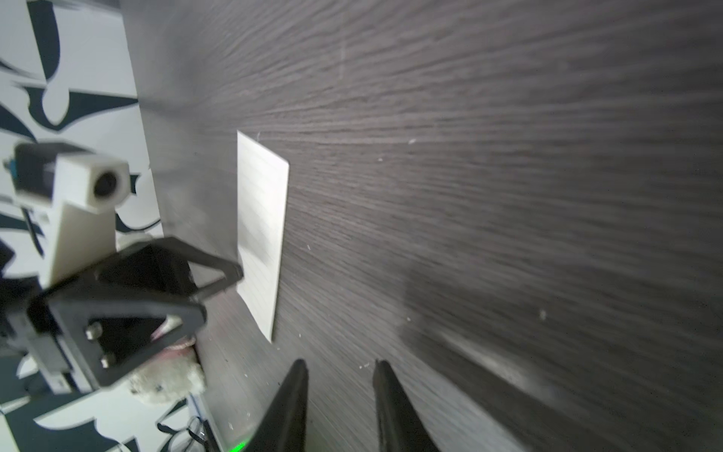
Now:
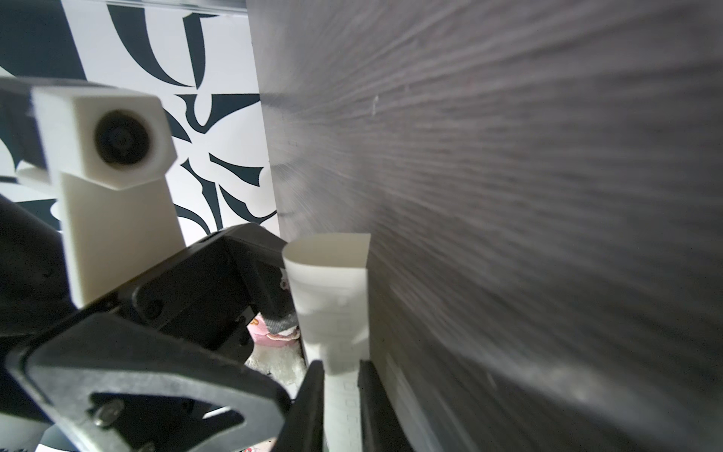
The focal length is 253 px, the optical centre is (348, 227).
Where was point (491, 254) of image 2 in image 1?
[301, 198]
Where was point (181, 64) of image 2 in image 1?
[24, 53]
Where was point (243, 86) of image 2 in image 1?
[112, 86]
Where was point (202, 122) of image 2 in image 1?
[54, 120]
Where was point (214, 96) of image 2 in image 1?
[72, 94]
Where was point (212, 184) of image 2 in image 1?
hidden
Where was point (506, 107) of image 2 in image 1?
[298, 147]
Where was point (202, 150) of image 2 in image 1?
hidden
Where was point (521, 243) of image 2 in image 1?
[306, 191]
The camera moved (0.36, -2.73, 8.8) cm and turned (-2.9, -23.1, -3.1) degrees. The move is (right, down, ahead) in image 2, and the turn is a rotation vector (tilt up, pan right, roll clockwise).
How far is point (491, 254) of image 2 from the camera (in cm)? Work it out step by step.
In image 1: (301, 198)
Lens distortion: small
With the camera's turn undone = (301, 198) rotated by (2.9, 23.1, 3.1) degrees = (406, 185)
Parallax in x = 406 - 491 = -85 px
Pixels from centre = 406 - 348 = 58 px
Depth = (focal length * move right - pixels from centre * move ahead) / parallax = (253 * 0.36 - 58 * 8.8) / (-85) = (91.08 - 510.4) / (-85) = -419.32 / (-85) = 4.9 cm
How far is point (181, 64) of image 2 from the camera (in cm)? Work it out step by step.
In image 1: (24, 53)
Lens distortion: small, but non-square pixels can throw off triangulation
Depth ≈ 48.7 cm
